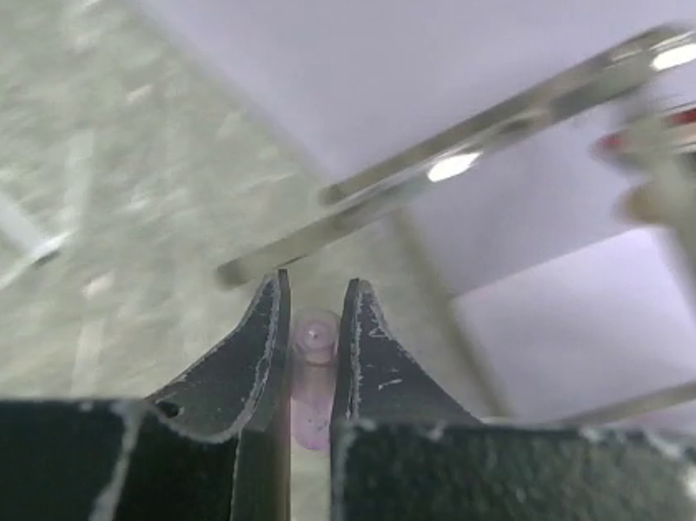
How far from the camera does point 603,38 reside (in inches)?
26.95

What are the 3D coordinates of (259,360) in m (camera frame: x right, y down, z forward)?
(-0.013, 0.015, 0.097)

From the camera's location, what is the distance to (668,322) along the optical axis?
0.862 metres

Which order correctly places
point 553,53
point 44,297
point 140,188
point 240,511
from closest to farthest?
point 240,511 < point 44,297 < point 140,188 < point 553,53

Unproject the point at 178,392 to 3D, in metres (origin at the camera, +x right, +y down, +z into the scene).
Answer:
(-0.022, 0.017, 0.087)

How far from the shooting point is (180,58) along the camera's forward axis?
63.6cm

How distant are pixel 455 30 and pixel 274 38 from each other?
19.2 centimetres

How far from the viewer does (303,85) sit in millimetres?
721

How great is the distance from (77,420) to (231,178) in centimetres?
61.6

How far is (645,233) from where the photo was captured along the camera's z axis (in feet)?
3.068

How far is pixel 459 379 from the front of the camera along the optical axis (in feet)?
3.060

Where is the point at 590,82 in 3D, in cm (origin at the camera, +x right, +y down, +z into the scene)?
(18.1, -13.3, 47.4)

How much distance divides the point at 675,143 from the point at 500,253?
0.559 meters

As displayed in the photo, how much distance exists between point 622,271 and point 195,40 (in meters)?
0.660

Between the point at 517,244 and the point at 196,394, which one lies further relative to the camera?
the point at 517,244

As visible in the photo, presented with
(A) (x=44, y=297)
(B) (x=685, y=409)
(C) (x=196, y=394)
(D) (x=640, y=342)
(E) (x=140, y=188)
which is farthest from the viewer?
(D) (x=640, y=342)

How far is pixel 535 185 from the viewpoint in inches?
34.78

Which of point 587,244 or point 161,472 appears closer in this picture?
point 161,472

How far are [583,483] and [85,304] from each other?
442 mm

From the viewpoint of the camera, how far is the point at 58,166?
0.455m

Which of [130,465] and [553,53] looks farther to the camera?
[553,53]

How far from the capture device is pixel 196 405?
0.079 meters

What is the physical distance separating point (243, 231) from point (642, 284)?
58.7 centimetres
